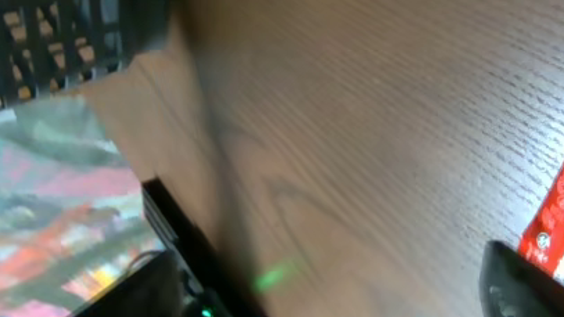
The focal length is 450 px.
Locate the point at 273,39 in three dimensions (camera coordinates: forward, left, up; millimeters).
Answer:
(278, 5, 75)

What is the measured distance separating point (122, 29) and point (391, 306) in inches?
11.62

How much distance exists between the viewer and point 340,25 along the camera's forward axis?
0.23 m

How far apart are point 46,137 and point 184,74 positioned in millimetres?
615

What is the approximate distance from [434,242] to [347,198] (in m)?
0.06

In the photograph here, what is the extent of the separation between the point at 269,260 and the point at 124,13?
23.7cm

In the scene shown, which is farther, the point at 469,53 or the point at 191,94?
the point at 191,94

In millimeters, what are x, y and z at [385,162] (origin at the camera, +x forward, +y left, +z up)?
(230, -54, -2)

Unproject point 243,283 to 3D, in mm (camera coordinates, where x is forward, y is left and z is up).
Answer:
(460, 37, -122)

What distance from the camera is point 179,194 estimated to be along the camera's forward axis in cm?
54.0

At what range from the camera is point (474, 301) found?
8.35 inches

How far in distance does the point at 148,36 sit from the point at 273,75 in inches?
6.47

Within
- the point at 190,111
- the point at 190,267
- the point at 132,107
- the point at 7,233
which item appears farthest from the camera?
the point at 7,233

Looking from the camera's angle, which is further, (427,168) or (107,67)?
(107,67)

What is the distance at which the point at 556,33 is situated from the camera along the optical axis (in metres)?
0.14

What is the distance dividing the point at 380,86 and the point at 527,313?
15.7 centimetres

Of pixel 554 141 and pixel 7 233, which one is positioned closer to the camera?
pixel 554 141

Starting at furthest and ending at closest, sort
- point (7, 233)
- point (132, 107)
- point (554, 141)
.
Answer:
point (7, 233), point (132, 107), point (554, 141)

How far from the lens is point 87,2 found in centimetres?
34.1

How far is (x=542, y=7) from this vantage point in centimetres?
14.1

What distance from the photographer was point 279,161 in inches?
12.70

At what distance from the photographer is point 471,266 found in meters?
0.21

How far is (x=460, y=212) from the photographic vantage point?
0.20 meters
